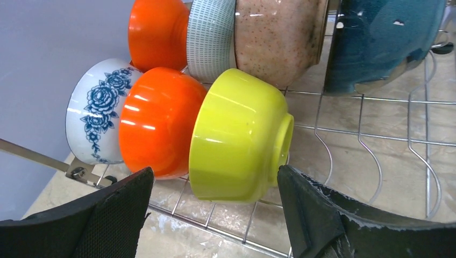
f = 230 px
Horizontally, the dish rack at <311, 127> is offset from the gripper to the right.
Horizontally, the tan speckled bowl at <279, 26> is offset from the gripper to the right.
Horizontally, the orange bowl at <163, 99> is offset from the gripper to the left.
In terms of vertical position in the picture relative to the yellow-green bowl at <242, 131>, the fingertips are further down.
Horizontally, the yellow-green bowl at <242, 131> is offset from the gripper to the right.
